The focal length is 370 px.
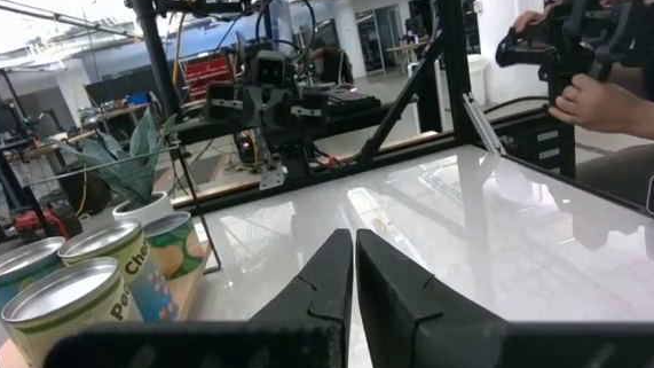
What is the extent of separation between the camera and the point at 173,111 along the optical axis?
112.8cm

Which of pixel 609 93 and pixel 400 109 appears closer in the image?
pixel 609 93

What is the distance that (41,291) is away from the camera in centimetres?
24.0

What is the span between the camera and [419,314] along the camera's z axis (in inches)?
2.36

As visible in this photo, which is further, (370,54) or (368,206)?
(370,54)

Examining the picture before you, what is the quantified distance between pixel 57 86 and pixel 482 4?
184.27 inches

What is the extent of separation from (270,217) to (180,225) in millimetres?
253

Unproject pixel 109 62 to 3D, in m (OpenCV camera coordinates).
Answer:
(-2.563, -1.430, 4.269)

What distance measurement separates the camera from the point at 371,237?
3.87 inches

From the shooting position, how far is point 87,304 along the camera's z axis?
0.737 feet

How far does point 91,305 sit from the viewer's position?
0.23m

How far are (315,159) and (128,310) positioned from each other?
1.878 ft

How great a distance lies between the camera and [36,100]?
4.12 metres

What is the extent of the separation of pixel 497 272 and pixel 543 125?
54.2 cm

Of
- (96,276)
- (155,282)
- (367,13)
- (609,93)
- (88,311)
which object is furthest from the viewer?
(367,13)

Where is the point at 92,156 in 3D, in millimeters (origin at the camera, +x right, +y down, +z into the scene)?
(-405, -47, 627)

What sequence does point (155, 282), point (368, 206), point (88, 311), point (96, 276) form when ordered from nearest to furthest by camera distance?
point (88, 311), point (96, 276), point (155, 282), point (368, 206)

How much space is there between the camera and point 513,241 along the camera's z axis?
416mm

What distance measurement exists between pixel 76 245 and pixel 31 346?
0.11m

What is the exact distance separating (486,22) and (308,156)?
11.381 feet

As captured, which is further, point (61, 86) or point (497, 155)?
point (61, 86)

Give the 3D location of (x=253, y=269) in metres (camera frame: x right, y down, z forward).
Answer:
(-0.097, 0.114, 0.491)

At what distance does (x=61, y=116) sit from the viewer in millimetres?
4221
